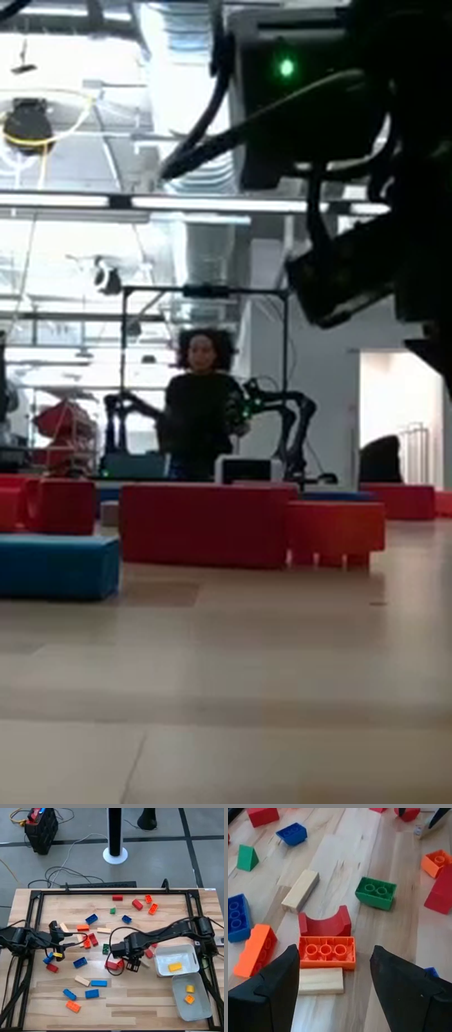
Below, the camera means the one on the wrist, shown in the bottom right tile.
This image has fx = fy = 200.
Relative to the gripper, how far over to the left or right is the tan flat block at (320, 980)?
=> 0.6 cm to the left.
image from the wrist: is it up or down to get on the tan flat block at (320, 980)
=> Head down to aim at the tan flat block at (320, 980).
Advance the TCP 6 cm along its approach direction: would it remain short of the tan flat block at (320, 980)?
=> yes
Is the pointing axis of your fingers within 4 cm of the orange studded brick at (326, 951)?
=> no
